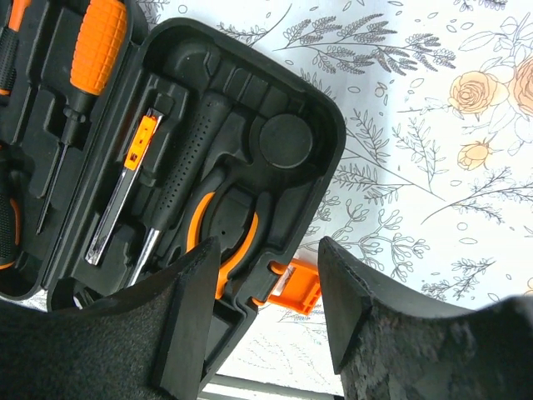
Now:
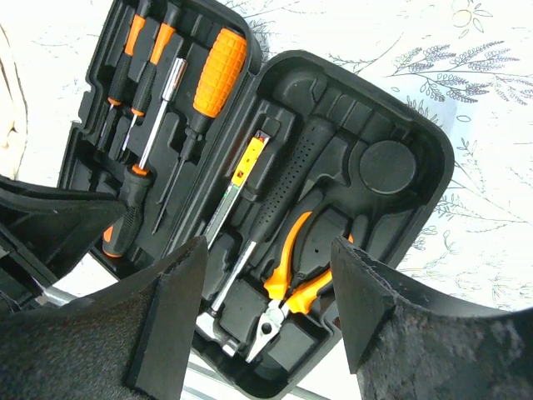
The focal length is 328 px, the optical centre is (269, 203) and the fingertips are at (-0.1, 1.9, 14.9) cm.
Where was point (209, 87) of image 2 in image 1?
[87, 59]
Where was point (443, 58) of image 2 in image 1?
[331, 30]
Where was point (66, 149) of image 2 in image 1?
out of view
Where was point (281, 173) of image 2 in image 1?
[179, 154]
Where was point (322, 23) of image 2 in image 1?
out of view
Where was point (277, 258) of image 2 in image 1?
[183, 245]
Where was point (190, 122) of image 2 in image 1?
[70, 101]
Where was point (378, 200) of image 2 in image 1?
[280, 175]
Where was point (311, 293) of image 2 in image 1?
[222, 277]
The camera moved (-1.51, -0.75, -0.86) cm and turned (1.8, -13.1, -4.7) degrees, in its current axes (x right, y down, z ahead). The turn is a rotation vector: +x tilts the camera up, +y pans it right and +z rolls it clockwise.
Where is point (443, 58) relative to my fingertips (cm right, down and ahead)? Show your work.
Match in image 1: (331, 30)
Lens distortion: small
Without the rotation = (331, 30) rotated by (-1.8, 13.1, 4.7) degrees = (427, 39)
Parallax in y = 39 - 58 = -19 px
Pixels from centre = 39 - 203 = -164 px
Depth = (focal length * move down - pixels from centre * move ahead) / parallax = (328 * (-0.75) - (-164) * (-0.86)) / (-19) = (-246 - 141.04) / (-19) = -387.04 / (-19) = 20.4 cm
Right of the camera ≈ 11.0 cm
Down from the camera ≈ -9.2 cm
Offset = (right, down, depth) - fingertips = (11.0, -9.2, 20.4) - (-0.1, 1.9, 14.9) = (11.1, -11.1, 5.5) cm
If I closed now, would that point be between the fingertips? no
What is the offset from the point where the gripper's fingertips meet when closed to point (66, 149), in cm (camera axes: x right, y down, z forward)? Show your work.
Match in image 1: out of view, so can't triangulate
Depth by eye ≈ 31.0 cm
Right of the camera ≈ -19.5 cm
Down from the camera ≈ -5.2 cm
Offset = (right, down, depth) - fingertips = (-19.5, -5.2, 31.0) - (-0.1, 1.9, 14.9) = (-19.4, -7.1, 16.1) cm
If I closed now, would that point be between the fingertips? no
